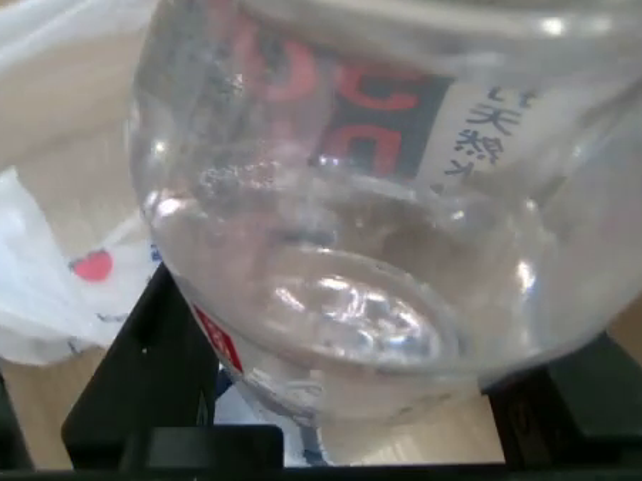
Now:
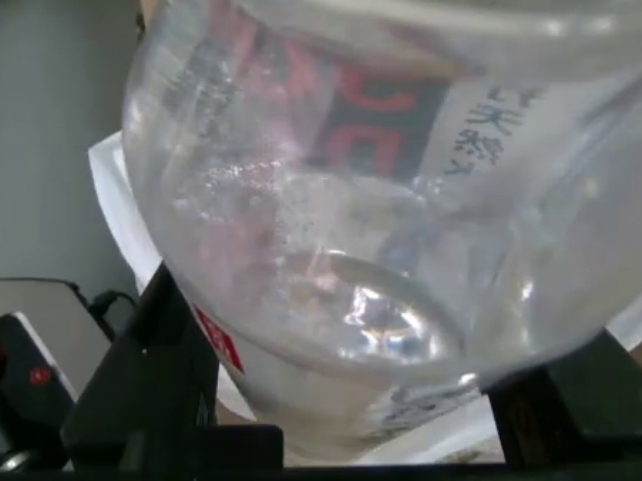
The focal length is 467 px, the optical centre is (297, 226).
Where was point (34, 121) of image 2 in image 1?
out of view
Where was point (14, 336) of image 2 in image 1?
out of view
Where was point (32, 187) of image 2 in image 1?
out of view
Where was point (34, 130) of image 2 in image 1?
out of view
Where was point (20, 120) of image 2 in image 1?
out of view
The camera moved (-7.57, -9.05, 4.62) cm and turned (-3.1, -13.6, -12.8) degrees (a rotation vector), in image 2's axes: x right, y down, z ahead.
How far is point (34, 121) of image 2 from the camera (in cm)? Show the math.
In image 1: out of view, so can't triangulate
Estimated depth ≈ 110.2 cm
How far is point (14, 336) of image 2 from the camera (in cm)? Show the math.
In image 1: out of view, so can't triangulate
Estimated depth ≈ 75.9 cm
